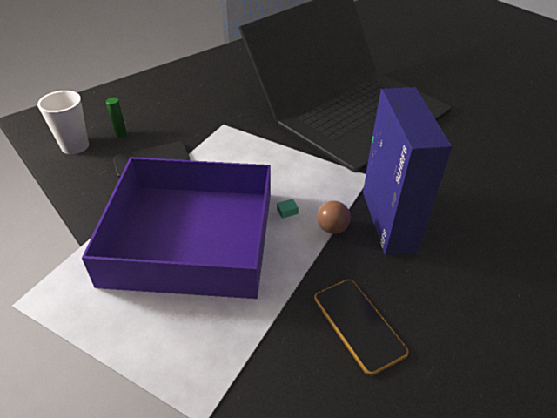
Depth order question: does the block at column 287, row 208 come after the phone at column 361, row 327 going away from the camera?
yes

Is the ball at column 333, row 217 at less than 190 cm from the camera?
yes

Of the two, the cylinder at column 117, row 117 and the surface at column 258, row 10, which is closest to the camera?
the cylinder at column 117, row 117

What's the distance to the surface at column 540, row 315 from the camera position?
about 70.5 cm

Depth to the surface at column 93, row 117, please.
about 107.1 cm

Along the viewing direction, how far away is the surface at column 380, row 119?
about 76.0 cm

